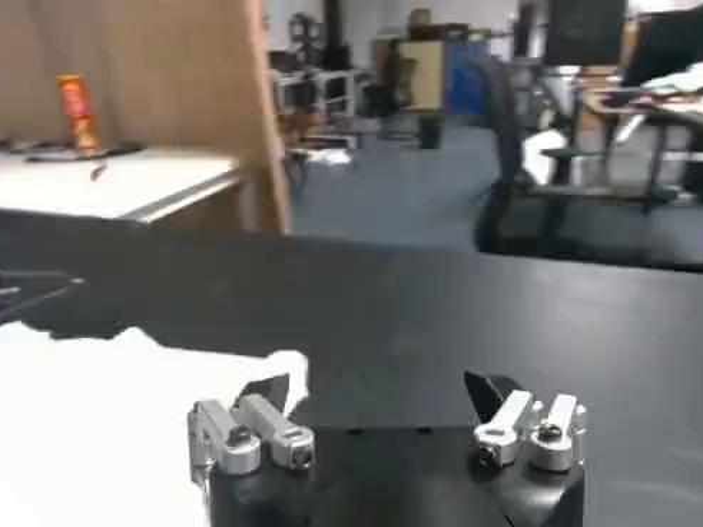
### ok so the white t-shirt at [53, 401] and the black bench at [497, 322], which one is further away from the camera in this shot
black bench

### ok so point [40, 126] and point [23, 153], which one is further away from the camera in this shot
point [40, 126]

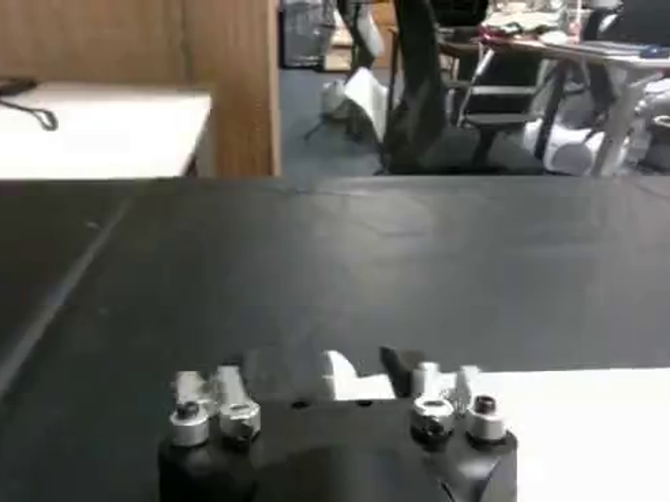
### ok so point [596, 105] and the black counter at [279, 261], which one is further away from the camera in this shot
point [596, 105]

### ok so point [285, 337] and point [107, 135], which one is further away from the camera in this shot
point [107, 135]

